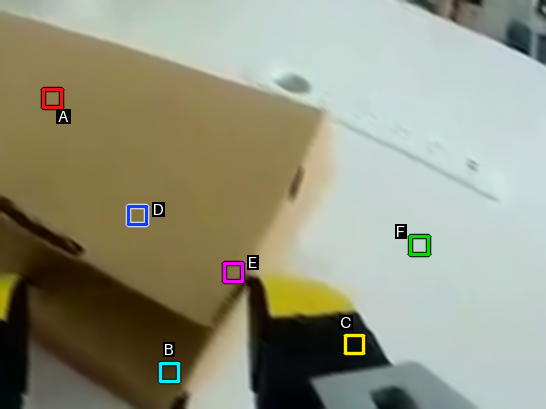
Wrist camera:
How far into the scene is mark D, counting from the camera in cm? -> 12.5 cm
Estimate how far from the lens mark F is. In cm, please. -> 29.9 cm
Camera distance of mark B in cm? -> 12.9 cm
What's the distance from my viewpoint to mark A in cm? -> 16.4 cm
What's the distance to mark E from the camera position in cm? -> 11.7 cm
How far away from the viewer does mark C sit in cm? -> 8.8 cm
